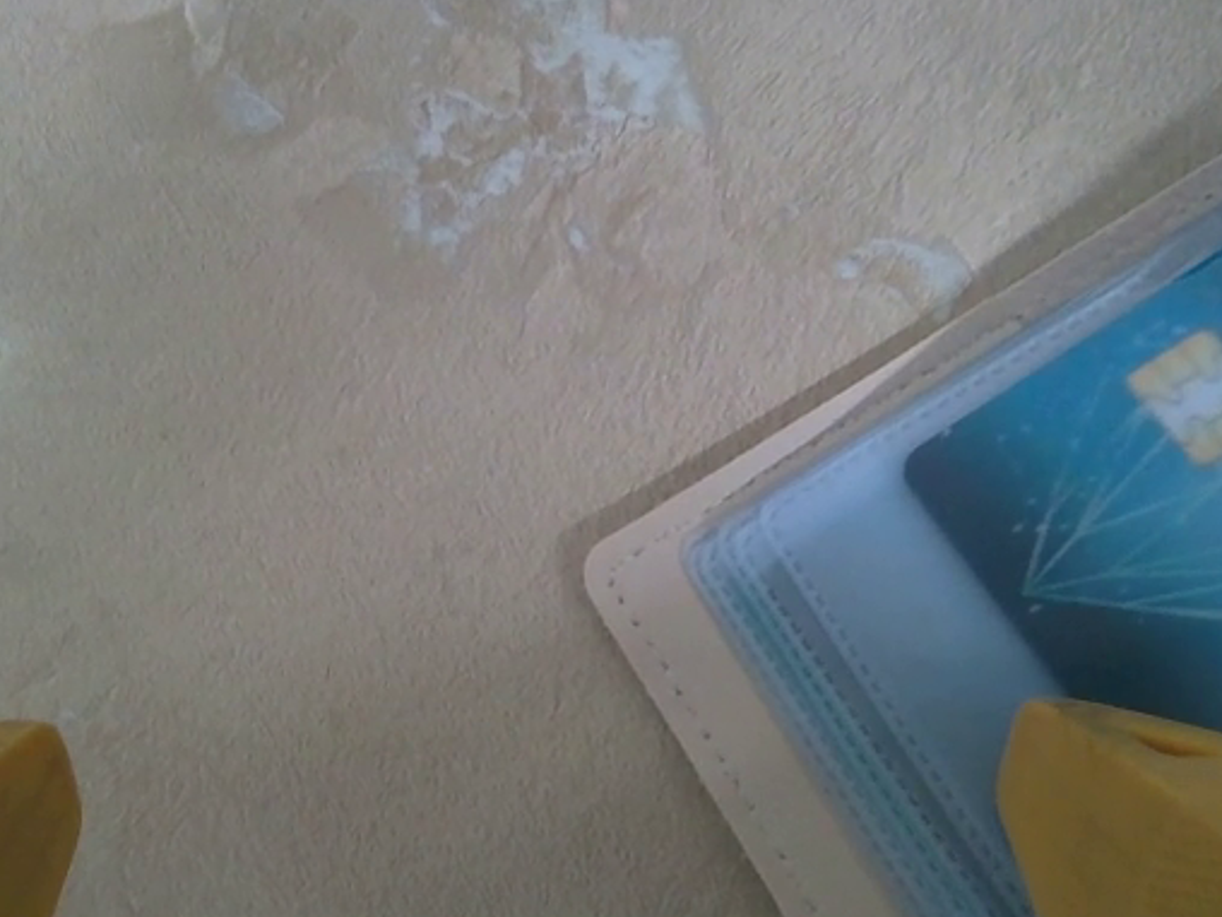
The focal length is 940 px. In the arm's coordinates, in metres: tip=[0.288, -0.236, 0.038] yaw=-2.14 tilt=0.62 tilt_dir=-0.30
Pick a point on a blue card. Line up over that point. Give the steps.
Blue card: at (1119, 497)
Where the gripper would land: (560, 712)
Offset right in the picture ≈ 0.062 m
Offset up in the picture ≈ 0.025 m
Picture right, in the arm's axes = (cos(yaw), sin(yaw)) = (cos(-2.14), sin(-2.14)) = (-0.539, -0.842)
Picture up, in the arm's axes = (-sin(yaw), cos(yaw)) = (0.842, -0.539)
Move = offset right × picture right + offset up × picture up = 0.062 × (-0.539, -0.842) + 0.025 × (0.842, -0.539) = (-0.012, -0.066) m
Goal = tip + move = (0.288, -0.236) + (-0.012, -0.066) = (0.276, -0.302) m
Length of the move = √((-0.012)² + (-0.066)²) = 0.067 m
Lined up already (within 0.02 m)? 0.067 ≥ 0.02, so no
